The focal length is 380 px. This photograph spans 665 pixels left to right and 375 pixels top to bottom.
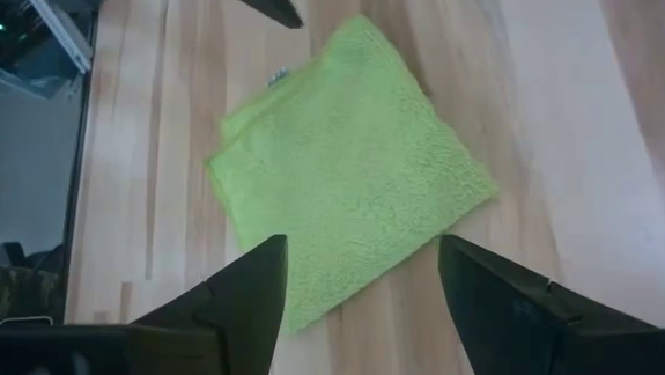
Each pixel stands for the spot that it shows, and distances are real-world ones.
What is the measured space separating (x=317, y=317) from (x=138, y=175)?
0.241 m

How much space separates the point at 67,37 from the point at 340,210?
431mm

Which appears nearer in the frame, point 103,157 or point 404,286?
point 404,286

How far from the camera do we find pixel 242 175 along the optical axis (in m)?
0.294

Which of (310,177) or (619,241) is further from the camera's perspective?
(310,177)

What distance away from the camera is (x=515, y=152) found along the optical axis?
0.651 feet

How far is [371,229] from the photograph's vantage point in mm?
231

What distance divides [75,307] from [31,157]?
2157 mm

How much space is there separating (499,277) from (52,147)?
2.381 m

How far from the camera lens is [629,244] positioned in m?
0.167

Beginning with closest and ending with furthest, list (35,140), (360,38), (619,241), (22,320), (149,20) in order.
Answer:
(619,241) < (360,38) < (22,320) < (149,20) < (35,140)

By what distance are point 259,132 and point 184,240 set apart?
112mm

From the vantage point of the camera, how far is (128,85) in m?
0.409

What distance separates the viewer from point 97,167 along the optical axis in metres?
0.408

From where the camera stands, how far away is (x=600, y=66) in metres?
0.186

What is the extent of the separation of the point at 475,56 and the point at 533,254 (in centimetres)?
11.5

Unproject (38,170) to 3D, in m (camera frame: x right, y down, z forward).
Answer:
(-1.547, -0.088, 1.942)

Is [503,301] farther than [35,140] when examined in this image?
No

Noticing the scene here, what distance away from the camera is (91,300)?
36.5 cm

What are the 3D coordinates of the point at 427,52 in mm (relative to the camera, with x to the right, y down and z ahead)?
(59, -84, 235)

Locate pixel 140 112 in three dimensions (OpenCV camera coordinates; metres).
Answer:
(-0.200, -0.078, 0.386)

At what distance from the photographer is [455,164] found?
0.213 metres

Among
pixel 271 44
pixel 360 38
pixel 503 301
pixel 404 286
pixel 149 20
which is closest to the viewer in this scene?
pixel 503 301
